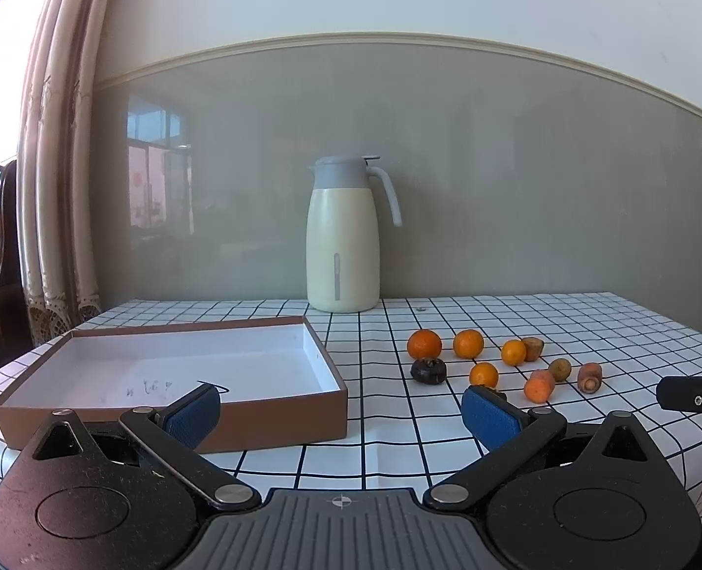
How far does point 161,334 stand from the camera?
16.96 inches

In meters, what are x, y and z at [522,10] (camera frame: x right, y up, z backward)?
(0.420, 0.675, -0.640)

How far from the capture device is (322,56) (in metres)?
0.678

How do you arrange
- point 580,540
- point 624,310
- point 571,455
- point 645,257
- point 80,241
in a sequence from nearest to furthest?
point 580,540
point 571,455
point 624,310
point 80,241
point 645,257

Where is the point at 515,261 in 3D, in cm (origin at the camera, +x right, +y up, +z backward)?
(36.1, 5.4, -75.2)

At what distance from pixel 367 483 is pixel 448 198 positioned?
0.619 m

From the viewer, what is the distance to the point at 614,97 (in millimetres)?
669

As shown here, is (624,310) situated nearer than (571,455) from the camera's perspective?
No

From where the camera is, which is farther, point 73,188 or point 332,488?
point 73,188

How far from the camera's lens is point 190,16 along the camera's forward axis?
658 mm

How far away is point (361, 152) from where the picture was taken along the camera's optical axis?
2.349 feet

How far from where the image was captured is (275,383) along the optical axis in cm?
38.7

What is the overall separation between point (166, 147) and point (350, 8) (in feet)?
1.709

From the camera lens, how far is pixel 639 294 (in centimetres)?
75.8

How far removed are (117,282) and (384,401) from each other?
0.740 m

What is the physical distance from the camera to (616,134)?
68.7cm

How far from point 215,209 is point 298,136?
0.233m

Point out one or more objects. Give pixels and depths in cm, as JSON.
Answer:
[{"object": "cream thermos jug", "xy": [343, 240], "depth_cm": 62.6}, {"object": "open brown box", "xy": [170, 378], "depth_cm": 38.1}]
